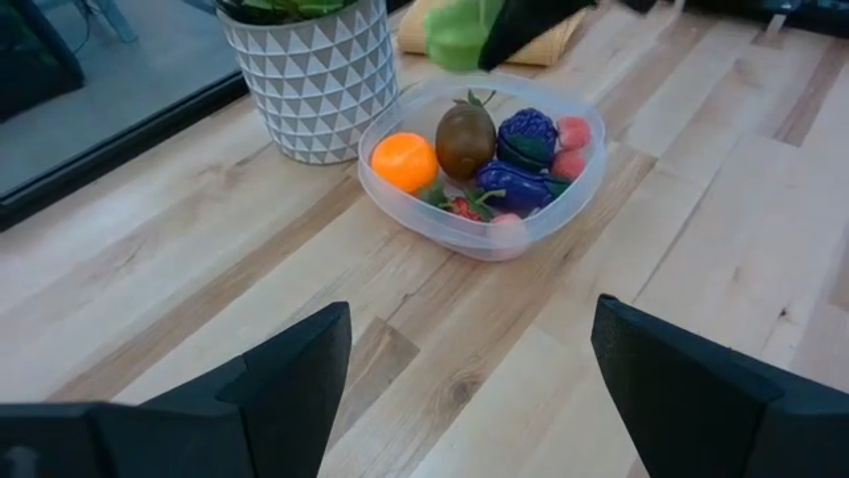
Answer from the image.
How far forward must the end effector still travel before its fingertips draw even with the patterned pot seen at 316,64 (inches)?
Roughly 9.9 inches.
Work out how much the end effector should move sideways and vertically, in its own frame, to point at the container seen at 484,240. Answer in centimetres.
2.6 centimetres right / 3.9 centimetres down.
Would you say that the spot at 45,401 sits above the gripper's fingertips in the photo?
No.
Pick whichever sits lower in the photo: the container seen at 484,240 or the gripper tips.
The gripper tips.
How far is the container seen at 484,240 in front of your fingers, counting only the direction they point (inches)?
Roughly 6.6 inches.
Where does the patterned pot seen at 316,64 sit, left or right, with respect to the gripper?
Left.
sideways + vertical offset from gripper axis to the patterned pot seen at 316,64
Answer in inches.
3.7 inches left / 2.8 inches up.
